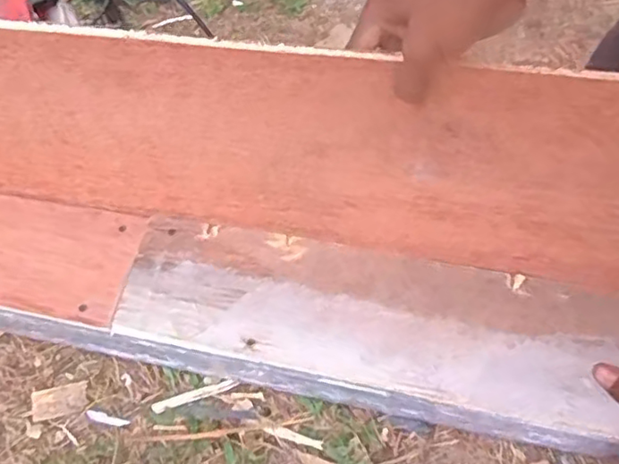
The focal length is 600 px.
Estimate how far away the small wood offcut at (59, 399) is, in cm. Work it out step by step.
Opposite edges: (30, 409), (87, 396)
Physical span: about 5.9 cm
Span in the image = sqrt((87 - 30)^2 + (409 - 396)^2) = 58 px
Distance from the camera = focal length * physical span / span in the image = 600 * 5.9 / 58 = 61.0 cm
